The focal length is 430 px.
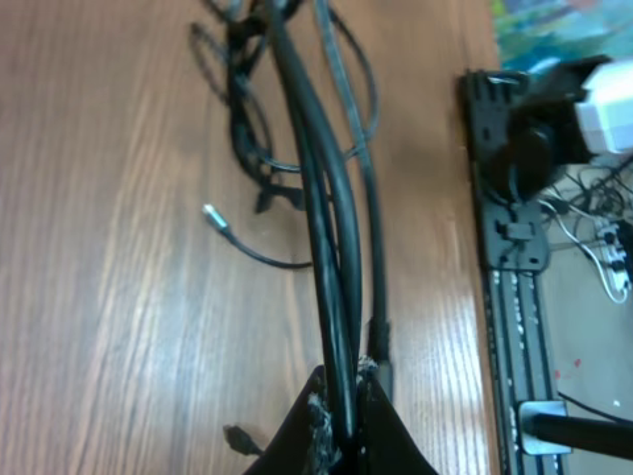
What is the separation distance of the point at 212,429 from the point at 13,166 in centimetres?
30.1

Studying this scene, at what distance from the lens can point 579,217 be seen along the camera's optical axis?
58.59 inches

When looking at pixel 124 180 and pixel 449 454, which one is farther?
pixel 124 180

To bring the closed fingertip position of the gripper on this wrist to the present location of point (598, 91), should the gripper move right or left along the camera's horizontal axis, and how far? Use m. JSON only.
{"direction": "right", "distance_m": 0.203}

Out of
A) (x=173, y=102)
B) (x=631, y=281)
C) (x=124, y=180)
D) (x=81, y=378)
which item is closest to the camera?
(x=81, y=378)

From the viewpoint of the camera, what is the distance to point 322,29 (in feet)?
1.659

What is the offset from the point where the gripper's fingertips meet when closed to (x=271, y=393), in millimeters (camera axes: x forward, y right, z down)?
(291, -47, 105)

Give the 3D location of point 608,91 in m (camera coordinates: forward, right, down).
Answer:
(0.295, 0.213, -0.107)

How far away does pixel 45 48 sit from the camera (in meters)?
0.457

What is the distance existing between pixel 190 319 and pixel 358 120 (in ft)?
0.891

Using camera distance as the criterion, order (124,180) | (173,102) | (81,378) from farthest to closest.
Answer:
(173,102) → (124,180) → (81,378)

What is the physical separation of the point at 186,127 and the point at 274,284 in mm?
187

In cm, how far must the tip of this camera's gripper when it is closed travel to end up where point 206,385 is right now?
31.8

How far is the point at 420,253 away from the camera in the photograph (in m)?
0.446

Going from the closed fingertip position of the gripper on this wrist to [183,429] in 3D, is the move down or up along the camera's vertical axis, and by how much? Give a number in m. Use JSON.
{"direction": "down", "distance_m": 0.127}

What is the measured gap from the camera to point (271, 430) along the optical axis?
14.81 inches

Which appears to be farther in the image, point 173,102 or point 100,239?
point 173,102

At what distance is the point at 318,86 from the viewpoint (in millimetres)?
491

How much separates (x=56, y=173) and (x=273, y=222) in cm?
20.6

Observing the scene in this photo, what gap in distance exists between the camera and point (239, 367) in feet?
1.276

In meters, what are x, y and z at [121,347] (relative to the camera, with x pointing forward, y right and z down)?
(0.381, -0.166, 0.095)

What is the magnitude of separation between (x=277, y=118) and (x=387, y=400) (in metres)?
0.429

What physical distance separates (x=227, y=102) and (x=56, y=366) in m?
0.295

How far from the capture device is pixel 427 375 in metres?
0.409

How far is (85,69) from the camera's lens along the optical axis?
1.495 ft

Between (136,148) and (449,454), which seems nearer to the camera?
(449,454)

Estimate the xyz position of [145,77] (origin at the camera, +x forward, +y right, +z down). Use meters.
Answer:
(0.463, -0.178, -0.168)
